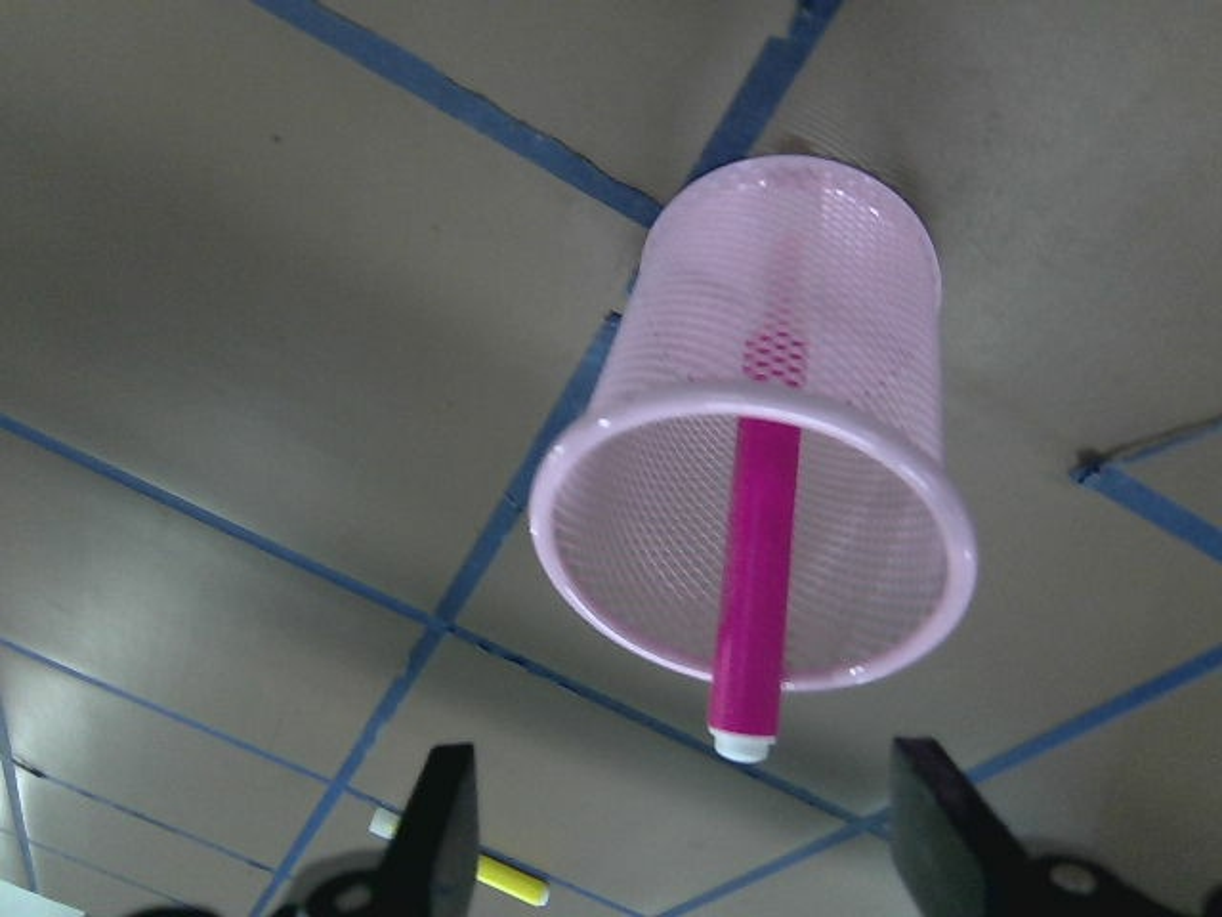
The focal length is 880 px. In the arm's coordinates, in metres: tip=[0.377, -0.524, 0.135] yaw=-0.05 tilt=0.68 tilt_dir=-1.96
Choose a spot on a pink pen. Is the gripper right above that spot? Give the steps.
Pink pen: at (762, 575)
Going straight down, the gripper lands at: (714, 636)
Gap right in the picture ≈ 0.008 m
Gap up in the picture ≈ 0.009 m
Picture right, in the arm's axes = (cos(yaw), sin(yaw)) = (cos(-0.05), sin(-0.05)) = (0.999, -0.050)
Picture up, in the arm's axes = (-sin(yaw), cos(yaw)) = (0.050, 0.999)
Move = gap right × picture right + gap up × picture up = 0.008 × (0.999, -0.050) + 0.009 × (0.050, 0.999) = (0.008, 0.009) m
New position = tip + move = (0.377, -0.524) + (0.008, 0.009) = (0.385, -0.515) m
Length of the move = √(0.008² + 0.009²) = 0.012 m
Lined up (within 0.02 m)? 0.012 < 0.02, so yes
